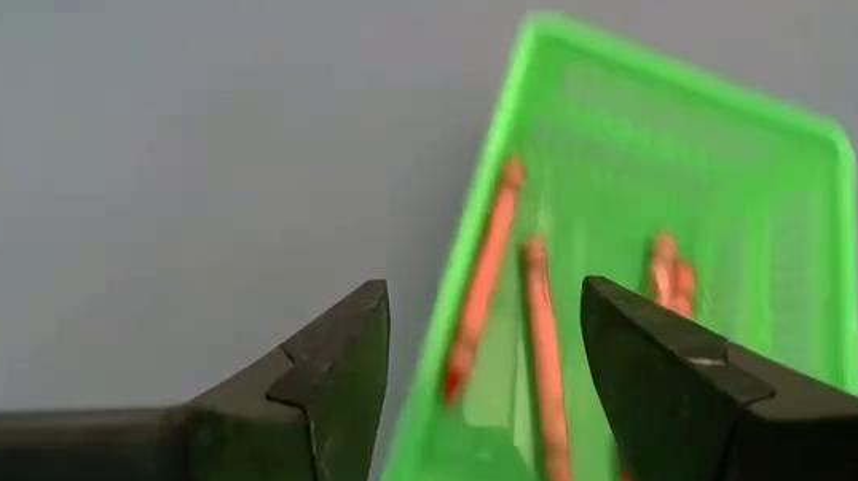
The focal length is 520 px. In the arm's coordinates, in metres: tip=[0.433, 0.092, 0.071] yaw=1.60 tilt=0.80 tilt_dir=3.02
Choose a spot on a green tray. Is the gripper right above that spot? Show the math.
Green tray: at (692, 191)
Where the gripper would land: (433, 364)
Gap right in the image ≈ 0.096 m
Gap up in the image ≈ 0.063 m
Image right, in the arm's axes = (cos(yaw), sin(yaw)) = (cos(1.60), sin(1.60)) = (-0.029, 1.000)
Image up, in the arm's axes = (-sin(yaw), cos(yaw)) = (-1.000, -0.029)
Move = gap right × image right + gap up × image up = 0.096 × (-0.029, 1.000) + 0.063 × (-1.000, -0.029) = (-0.066, 0.094) m
New position = tip + move = (0.433, 0.092) + (-0.066, 0.094) = (0.367, 0.186) m
Distance to move = √((-0.066)² + 0.094²) = 0.115 m
Lined up (within 0.02 m)? 0.115 ≥ 0.02, so no
